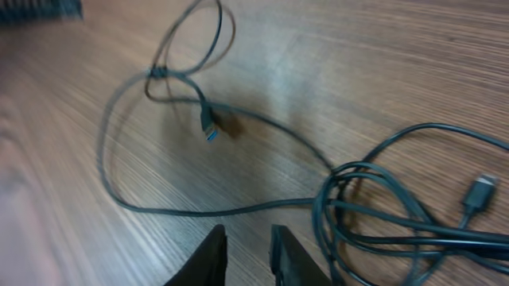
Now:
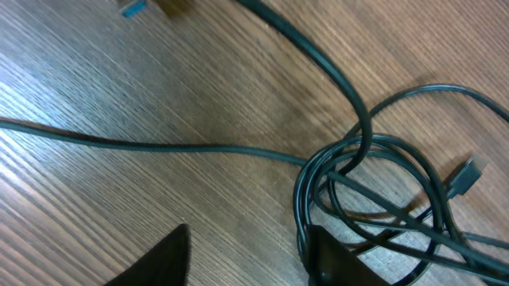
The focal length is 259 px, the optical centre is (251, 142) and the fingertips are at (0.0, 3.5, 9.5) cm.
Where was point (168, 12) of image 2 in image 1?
[232, 135]
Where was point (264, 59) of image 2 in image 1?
[285, 145]
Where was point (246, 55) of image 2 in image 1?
[274, 145]
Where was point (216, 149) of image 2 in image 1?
[262, 206]
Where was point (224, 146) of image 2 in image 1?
[267, 203]
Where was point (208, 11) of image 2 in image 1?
[251, 129]
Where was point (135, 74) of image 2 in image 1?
[217, 171]
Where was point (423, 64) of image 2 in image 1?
[395, 119]
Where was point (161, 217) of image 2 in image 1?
[233, 266]
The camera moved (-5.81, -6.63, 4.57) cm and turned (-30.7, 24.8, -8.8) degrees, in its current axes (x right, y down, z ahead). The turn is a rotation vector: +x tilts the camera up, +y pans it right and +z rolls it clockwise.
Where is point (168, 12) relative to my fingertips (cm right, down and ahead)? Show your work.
Same point in image 1: (232, 135)
Lens distortion: small
Corrected for the turn = (232, 135) rotated by (30.7, -24.8, 8.8) degrees = (102, -54)
Shift in x = 102 - 168 = -66 px
Pixels from centre = 102 - 251 = -149 px
Depth = (focal length * move right - pixels from centre * move ahead) / shift = (259 * (-5.81) - (-149) * 4.57) / (-66) = (-1504.79 - (-680.93)) / (-66) = -823.86 / (-66) = 12.5 cm
Right of the camera = (x - centre x) * depth / focal length = (168 - 251) * 12.5 / 259 = -4.0 cm
Down from the camera = (y - centre y) * depth / focal length = (12 - 142) * 12.5 / 259 = -6.3 cm
Offset = (right, down, depth) - fingertips = (-4.0, -6.3, 12.5) - (0.0, 3.5, 9.5) = (-4.0, -9.8, 3.0) cm
Would closing now pinch that exact spot? no
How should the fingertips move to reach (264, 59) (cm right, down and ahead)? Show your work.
Same point in image 1: (285, 145)
Lens distortion: small
Corrected for the turn = (285, 145) rotated by (30.7, -24.8, 8.8) degrees = (176, -16)
Shift in x = 176 - 264 = -88 px
Pixels from centre = 176 - 251 = -75 px
Depth = (focal length * move right - pixels from centre * move ahead) / shift = (259 * (-5.81) - (-75) * 4.57) / (-88) = (-1504.79 - (-342.75)) / (-88) = -1162.04 / (-88) = 13.2 cm
Right of the camera = (x - centre x) * depth / focal length = (264 - 251) * 13.2 / 259 = 0.7 cm
Down from the camera = (y - centre y) * depth / focal length = (59 - 142) * 13.2 / 259 = -4.2 cm
Offset = (right, down, depth) - fingertips = (0.7, -4.2, 13.2) - (0.0, 3.5, 9.5) = (0.7, -7.7, 3.7) cm
Would closing now pinch that exact spot? no
